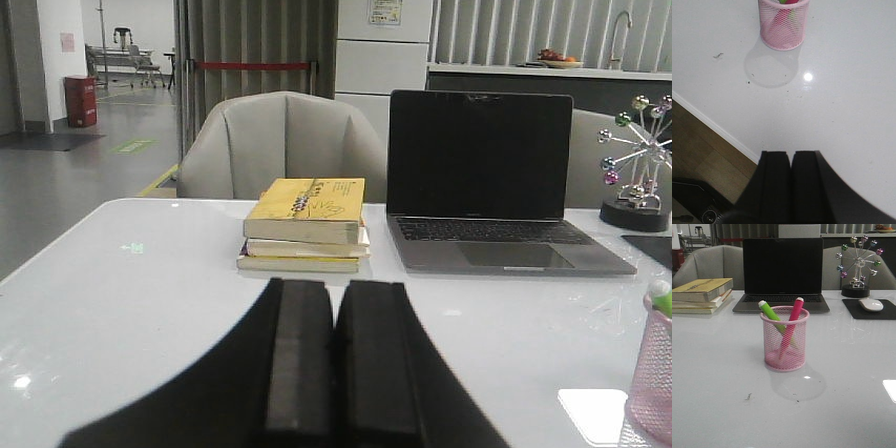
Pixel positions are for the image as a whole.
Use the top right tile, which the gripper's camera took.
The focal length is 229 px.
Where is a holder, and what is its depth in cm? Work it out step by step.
Position in the image: (782, 25)
Opposite edges: (759, 25), (804, 25)
Size in pixels = 804 − 759 = 45 px
Physical size ≈ 7.3 cm
Depth = focal length × physical size / size in pixels = 229 × 7.3 / 45 = 37.1 cm
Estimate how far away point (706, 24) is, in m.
0.423
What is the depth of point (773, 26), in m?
0.357
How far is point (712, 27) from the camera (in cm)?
42.0
